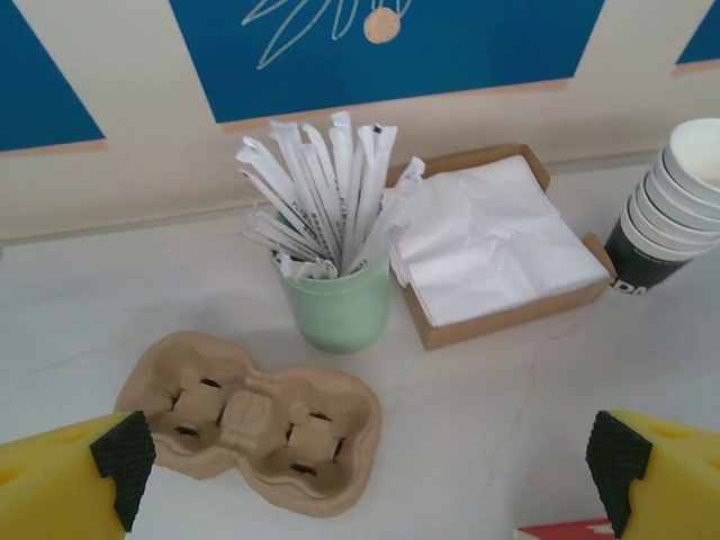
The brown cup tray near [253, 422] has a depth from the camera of 354 millimeters.
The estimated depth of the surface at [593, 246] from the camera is 482 millimeters.
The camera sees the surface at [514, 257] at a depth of 478 millimeters.
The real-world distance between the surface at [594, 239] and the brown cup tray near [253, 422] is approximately 396 millimeters.
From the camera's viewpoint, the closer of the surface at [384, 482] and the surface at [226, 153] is the surface at [384, 482].
